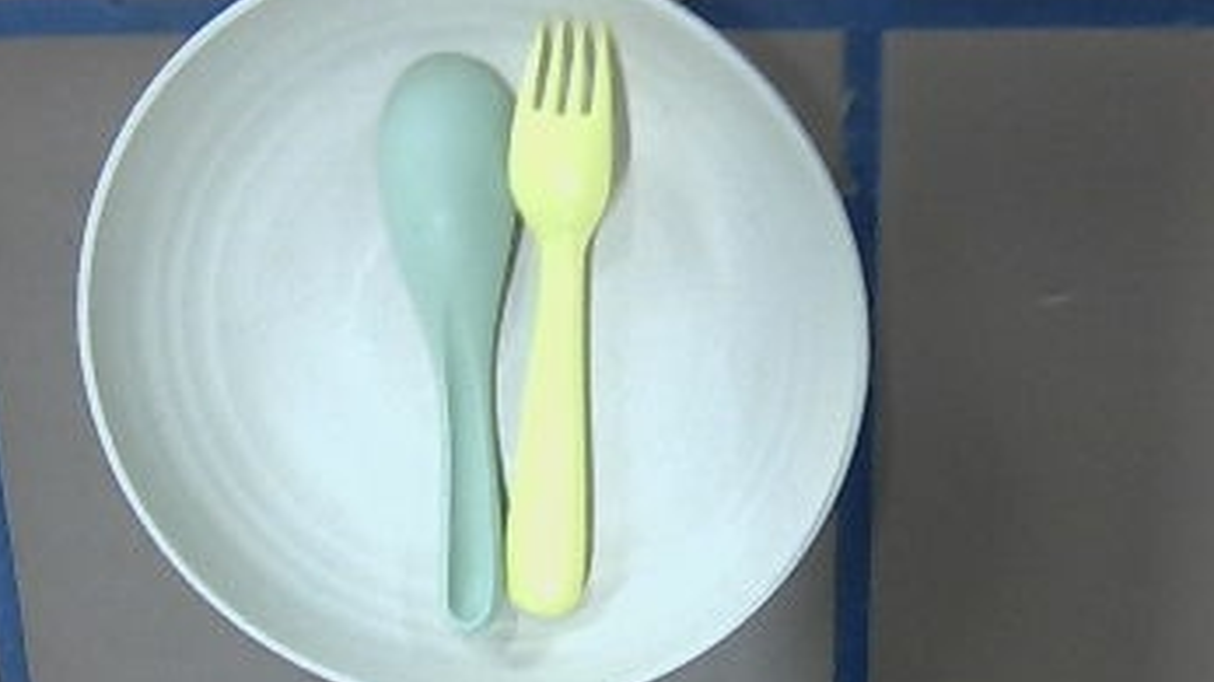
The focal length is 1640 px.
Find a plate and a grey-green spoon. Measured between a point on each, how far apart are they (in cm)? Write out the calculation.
Plate: at (257, 375), depth ≈ 43.7 cm
Grey-green spoon: at (442, 124), depth ≈ 40.4 cm
Offset in the image plane ≈ 8.0 cm
Depth offset = 43.7 - 40.4 = 3.3 cm
Total distance = √(offset in the image plane² + depth offset²) = √(8.0² + 3.3²) = 8.7 cm
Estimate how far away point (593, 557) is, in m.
0.445
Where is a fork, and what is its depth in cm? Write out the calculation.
Location: (561, 124)
Edges: (557, 614), (562, 22)
Span in pixels = √((562 - 557)² + (614 - 22)²) = 592 px
Actual span ≈ 15.1 cm
Distance from the camera = focal length · actual span / span in pixels = 1640 · 15.1 / 592 = 41.8 cm
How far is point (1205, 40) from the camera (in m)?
0.405
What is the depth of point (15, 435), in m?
0.449
